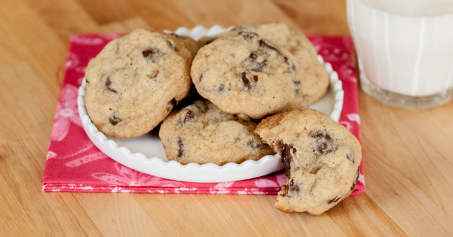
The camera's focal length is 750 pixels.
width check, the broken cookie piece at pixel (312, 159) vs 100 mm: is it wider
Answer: No.
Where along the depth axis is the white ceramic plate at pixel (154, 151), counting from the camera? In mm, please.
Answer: 496 mm.
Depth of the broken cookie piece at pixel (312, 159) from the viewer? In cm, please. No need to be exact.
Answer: 45 cm.
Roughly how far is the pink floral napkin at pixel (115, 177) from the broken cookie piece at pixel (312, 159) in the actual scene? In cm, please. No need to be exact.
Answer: 13 cm.
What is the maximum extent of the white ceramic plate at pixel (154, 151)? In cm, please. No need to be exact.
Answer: 15 cm.
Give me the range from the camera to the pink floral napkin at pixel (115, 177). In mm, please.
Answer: 487 mm.
